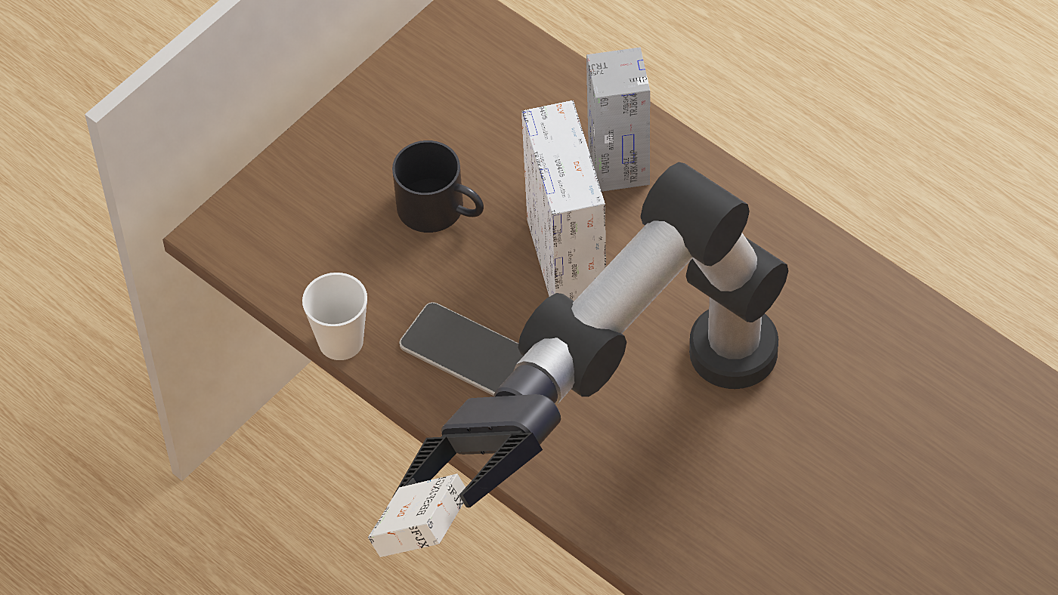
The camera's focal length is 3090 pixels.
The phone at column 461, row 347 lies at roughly 3.73 meters from the camera.
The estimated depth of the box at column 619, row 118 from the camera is 3.75 meters.
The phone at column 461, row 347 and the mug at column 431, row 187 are 0.25 meters apart.
